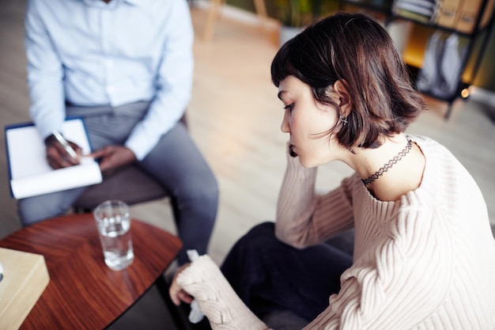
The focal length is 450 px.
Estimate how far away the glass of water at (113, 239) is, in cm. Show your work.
Opposite edges: (106, 200), (123, 269)
True size ~ 18.3 cm
Size in the image = sqrt((123 - 106)**2 + (269 - 200)**2) = 71 px
Distance = focal length * true size / size in the image = 450 * 18.3 / 71 = 116.0 cm
